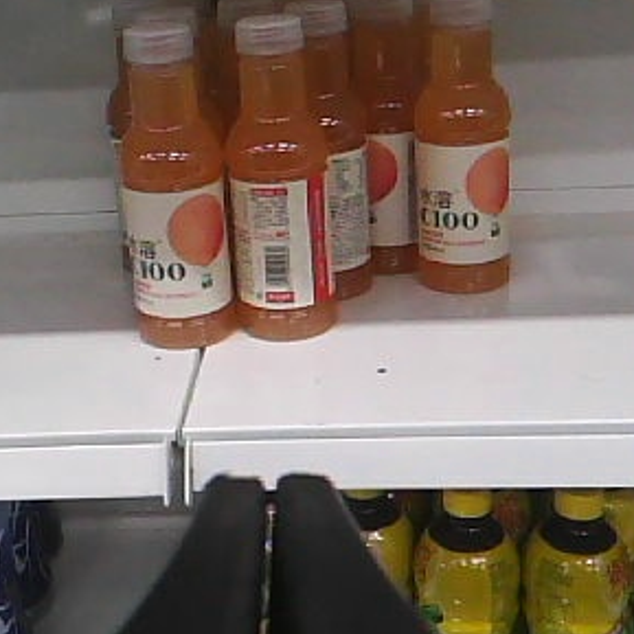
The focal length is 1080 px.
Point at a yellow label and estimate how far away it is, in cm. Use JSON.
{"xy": [575, 593], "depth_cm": 67.0}
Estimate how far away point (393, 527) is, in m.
0.712
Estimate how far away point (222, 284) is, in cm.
67.6
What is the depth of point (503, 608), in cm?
69.2
